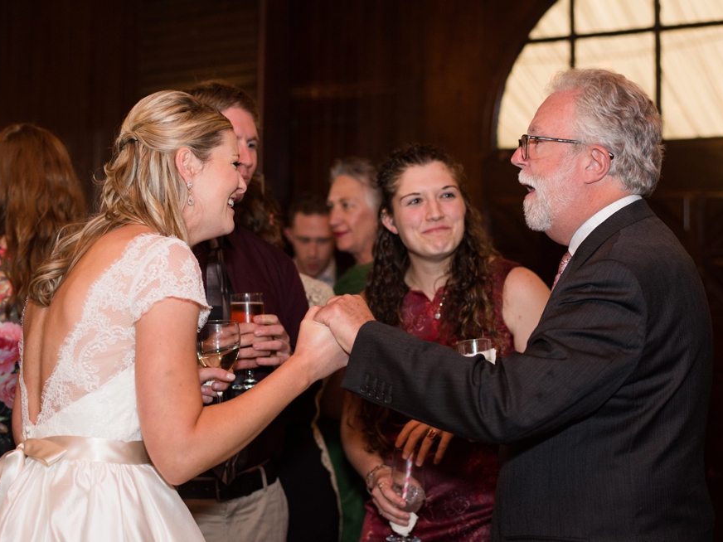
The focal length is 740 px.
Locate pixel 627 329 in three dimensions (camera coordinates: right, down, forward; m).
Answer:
(0.52, 0.12, 1.45)

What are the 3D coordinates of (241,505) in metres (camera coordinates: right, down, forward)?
(-0.36, 0.71, 2.25)

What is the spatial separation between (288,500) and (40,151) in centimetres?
150

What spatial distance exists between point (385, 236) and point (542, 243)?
9.31ft

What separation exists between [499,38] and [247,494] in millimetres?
4128

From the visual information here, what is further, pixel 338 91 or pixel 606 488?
pixel 338 91

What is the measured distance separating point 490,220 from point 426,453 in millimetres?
3574

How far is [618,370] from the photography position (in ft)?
4.75

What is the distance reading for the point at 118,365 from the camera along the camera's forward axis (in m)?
1.54

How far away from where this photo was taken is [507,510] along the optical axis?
1.63 m

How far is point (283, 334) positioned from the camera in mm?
2156

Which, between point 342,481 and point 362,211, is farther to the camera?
point 362,211

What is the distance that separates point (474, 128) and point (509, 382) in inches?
163

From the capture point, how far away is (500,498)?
168 cm

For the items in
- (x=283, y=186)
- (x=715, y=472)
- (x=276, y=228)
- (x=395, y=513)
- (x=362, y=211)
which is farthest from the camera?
(x=283, y=186)

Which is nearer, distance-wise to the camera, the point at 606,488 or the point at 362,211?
the point at 606,488

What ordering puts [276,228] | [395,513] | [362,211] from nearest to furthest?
1. [395,513]
2. [276,228]
3. [362,211]

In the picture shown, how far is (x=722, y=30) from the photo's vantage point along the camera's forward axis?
497cm

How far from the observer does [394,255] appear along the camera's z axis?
2712 millimetres

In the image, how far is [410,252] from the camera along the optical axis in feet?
8.47

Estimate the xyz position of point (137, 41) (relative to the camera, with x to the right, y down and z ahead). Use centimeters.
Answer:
(-154, -158, 509)

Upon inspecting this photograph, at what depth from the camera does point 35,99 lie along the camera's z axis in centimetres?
553

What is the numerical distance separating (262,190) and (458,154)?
281cm
